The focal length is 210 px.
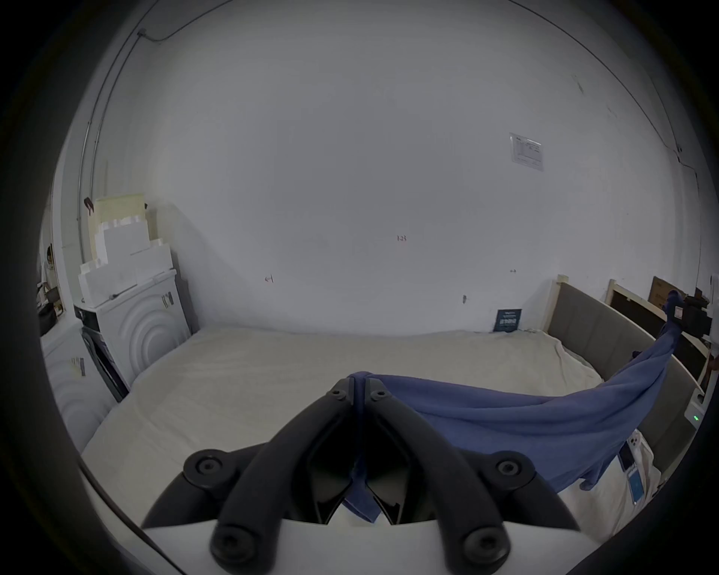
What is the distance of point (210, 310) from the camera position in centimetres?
110.5

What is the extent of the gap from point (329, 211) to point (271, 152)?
0.411 metres

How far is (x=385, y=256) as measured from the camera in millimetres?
941

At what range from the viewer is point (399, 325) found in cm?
104.7

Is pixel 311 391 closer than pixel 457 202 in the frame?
Yes

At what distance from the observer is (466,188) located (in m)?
0.811

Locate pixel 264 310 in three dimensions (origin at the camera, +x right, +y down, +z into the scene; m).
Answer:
(-0.520, 0.119, 1.071)

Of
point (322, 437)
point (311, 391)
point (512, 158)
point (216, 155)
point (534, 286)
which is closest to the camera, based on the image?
point (322, 437)

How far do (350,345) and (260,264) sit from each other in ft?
1.964

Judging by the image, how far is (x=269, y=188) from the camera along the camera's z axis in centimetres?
86.0

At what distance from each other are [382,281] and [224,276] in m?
0.856

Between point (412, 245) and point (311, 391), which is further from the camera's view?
point (412, 245)

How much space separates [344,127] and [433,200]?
511 millimetres

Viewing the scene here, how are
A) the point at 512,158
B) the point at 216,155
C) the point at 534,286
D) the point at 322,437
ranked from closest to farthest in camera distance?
the point at 322,437 → the point at 512,158 → the point at 216,155 → the point at 534,286

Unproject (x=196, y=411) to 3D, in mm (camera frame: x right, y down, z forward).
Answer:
(-544, 409, 486)

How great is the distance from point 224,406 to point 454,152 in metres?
1.341

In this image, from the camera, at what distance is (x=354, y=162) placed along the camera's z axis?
80.8 cm

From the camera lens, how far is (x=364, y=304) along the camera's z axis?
1022mm

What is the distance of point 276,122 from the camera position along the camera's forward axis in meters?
0.745

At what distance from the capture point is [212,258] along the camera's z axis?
99.4 cm

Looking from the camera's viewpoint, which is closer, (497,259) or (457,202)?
(457,202)

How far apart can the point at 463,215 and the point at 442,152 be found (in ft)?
0.992

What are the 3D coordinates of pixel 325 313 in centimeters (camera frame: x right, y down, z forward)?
(-17.3, 12.7, 105.0)
